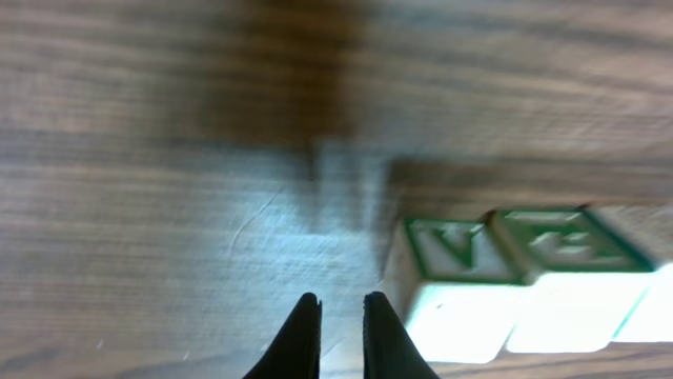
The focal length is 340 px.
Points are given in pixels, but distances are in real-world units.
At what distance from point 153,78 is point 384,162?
0.07m

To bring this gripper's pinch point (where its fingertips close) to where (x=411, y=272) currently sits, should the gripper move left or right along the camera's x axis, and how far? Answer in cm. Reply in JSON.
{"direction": "right", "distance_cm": 2.1}

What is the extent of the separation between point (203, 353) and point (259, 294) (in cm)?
4.2

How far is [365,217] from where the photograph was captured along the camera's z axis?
0.356 ft

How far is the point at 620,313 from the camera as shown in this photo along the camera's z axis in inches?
3.48

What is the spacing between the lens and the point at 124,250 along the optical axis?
0.11 m

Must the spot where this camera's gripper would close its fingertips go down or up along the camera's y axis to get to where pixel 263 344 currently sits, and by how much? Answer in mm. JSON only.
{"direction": "down", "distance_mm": 28}

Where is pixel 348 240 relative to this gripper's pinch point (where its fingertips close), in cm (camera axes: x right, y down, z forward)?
(0.5, -1.7, 1.7)

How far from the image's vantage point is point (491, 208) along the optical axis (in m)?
0.11

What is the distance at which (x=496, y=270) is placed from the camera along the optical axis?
8.9cm

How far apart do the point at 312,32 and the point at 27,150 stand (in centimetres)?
8.4

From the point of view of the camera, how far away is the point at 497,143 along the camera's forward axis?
0.10 m

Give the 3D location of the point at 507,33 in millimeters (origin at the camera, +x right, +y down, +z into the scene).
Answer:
(42, -38, 83)

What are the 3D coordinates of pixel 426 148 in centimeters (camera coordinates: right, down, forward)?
(2.5, -1.2, 9.8)

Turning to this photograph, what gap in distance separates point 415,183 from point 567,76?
0.05m

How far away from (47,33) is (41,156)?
34 mm

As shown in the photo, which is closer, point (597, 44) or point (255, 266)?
point (597, 44)

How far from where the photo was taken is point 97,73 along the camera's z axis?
8.4 cm

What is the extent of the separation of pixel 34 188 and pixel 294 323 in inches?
3.45

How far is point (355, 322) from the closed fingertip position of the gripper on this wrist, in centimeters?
4.2

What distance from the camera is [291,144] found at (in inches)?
3.75

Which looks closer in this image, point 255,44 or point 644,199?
point 255,44

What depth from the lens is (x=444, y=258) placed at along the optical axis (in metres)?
0.09

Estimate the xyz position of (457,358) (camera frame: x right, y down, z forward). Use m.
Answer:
(0.034, 0.047, 0.095)
